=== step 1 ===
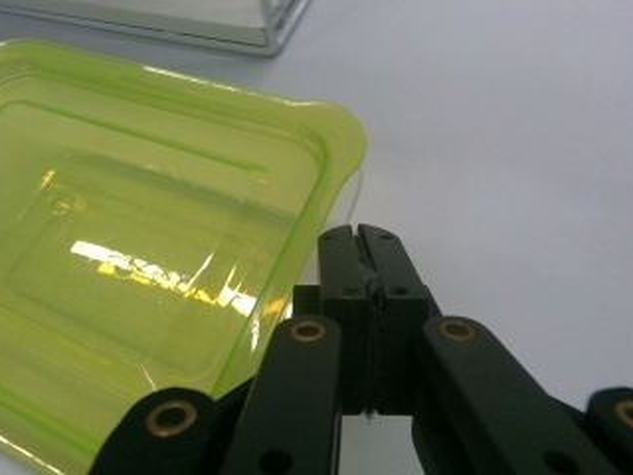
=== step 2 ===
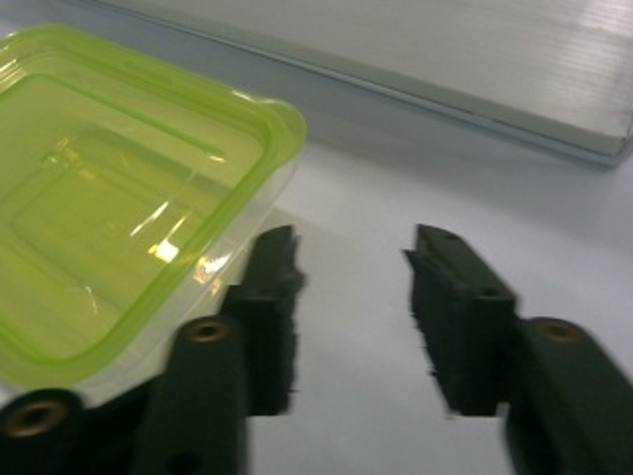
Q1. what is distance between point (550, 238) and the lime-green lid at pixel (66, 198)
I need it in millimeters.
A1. About 202 millimeters.

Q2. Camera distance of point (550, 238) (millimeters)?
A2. About 168 millimeters.

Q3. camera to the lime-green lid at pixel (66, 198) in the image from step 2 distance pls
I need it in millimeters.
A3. About 186 millimeters.

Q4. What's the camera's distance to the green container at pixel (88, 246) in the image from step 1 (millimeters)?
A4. About 174 millimeters.

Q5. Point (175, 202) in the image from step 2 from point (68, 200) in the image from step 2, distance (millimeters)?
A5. About 49 millimeters.

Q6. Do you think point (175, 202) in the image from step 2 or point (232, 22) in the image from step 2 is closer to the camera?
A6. Point (175, 202) in the image from step 2.

